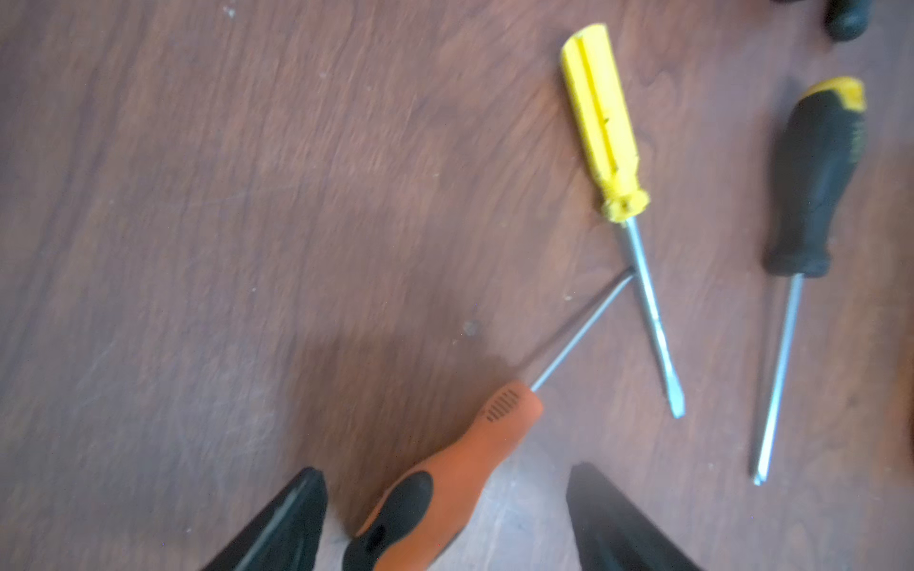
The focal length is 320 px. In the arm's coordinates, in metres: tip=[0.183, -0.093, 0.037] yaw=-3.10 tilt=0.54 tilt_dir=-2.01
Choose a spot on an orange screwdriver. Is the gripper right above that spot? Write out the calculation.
Orange screwdriver: at (423, 510)
Spot straight below the gripper: (430, 432)
Gap right in the picture: about -0.007 m
Gap up in the picture: about -0.014 m
Picture right, in the arm's axes = (cos(yaw), sin(yaw)) = (cos(-3.10), sin(-3.10)) = (-0.999, -0.042)
Picture up, in the arm's axes = (-sin(yaw), cos(yaw)) = (0.042, -0.999)
Move = gap right * picture right + gap up * picture up = -0.007 * (-0.999, -0.042) + (-0.014) * (0.042, -0.999) = (0.006, 0.014) m
Goal = tip + move = (0.183, -0.093) + (0.006, 0.014) = (0.189, -0.079) m
Length of the move = sqrt(0.006^2 + 0.014^2) = 0.015 m
Lined up (within 0.02 m)? 0.015 < 0.02, so yes
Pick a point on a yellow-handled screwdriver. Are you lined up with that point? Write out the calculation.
Yellow-handled screwdriver: at (588, 64)
Spot straight below the gripper: (430, 432)
Gap right in the picture: about 0.057 m
Gap up in the picture: about 0.131 m
Picture right, in the arm's axes = (cos(yaw), sin(yaw)) = (cos(-3.10), sin(-3.10)) = (-0.999, -0.042)
Picture up, in the arm's axes = (-sin(yaw), cos(yaw)) = (0.042, -0.999)
Move = gap right * picture right + gap up * picture up = 0.057 * (-0.999, -0.042) + 0.131 * (0.042, -0.999) = (-0.051, -0.133) m
Goal = tip + move = (0.183, -0.093) + (-0.051, -0.133) = (0.132, -0.226) m
Length of the move = sqrt((-0.051)^2 + (-0.133)^2) = 0.142 m
Lined up (within 0.02 m)? 0.142 >= 0.02, so no
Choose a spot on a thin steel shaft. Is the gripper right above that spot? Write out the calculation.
Thin steel shaft: at (766, 445)
Spot straight below the gripper: (430, 432)
Gap right in the picture: about 0.179 m
Gap up in the picture: about -0.025 m
Picture right, in the arm's axes = (cos(yaw), sin(yaw)) = (cos(-3.10), sin(-3.10)) = (-0.999, -0.042)
Picture up, in the arm's axes = (-sin(yaw), cos(yaw)) = (0.042, -0.999)
Move = gap right * picture right + gap up * picture up = 0.179 * (-0.999, -0.042) + (-0.025) * (0.042, -0.999) = (-0.180, 0.017) m
Goal = tip + move = (0.183, -0.093) + (-0.180, 0.017) = (0.003, -0.076) m
Length of the move = sqrt((-0.180)^2 + 0.017^2) = 0.181 m
Lined up (within 0.02 m)? 0.181 >= 0.02, so no
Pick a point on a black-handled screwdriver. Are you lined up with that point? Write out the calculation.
Black-handled screwdriver: at (820, 143)
Spot straight below the gripper: (430, 432)
Gap right in the picture: about 0.181 m
Gap up in the picture: about 0.115 m
Picture right, in the arm's axes = (cos(yaw), sin(yaw)) = (cos(-3.10), sin(-3.10)) = (-0.999, -0.042)
Picture up, in the arm's axes = (-sin(yaw), cos(yaw)) = (0.042, -0.999)
Move = gap right * picture right + gap up * picture up = 0.181 * (-0.999, -0.042) + 0.115 * (0.042, -0.999) = (-0.176, -0.122) m
Goal = tip + move = (0.183, -0.093) + (-0.176, -0.122) = (0.007, -0.215) m
Length of the move = sqrt((-0.176)^2 + (-0.122)^2) = 0.214 m
Lined up (within 0.02 m)? 0.214 >= 0.02, so no
